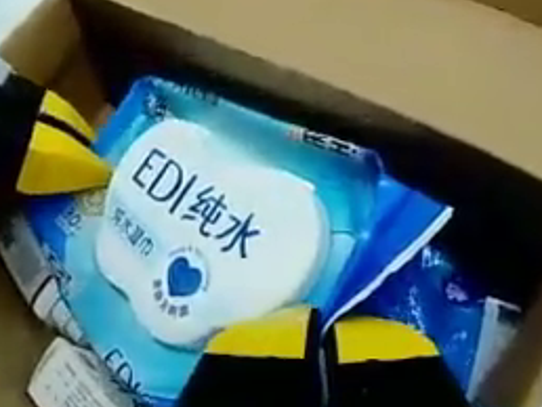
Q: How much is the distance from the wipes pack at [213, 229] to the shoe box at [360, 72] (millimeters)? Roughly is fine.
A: approx 70 mm
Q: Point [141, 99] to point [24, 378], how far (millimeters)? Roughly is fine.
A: That's roughly 141 mm.
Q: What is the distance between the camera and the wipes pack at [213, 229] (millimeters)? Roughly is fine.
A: Close to 148 mm.
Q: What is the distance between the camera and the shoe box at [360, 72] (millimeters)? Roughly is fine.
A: The depth is 129 mm.
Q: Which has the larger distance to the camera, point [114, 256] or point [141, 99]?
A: Point [141, 99] is deeper.
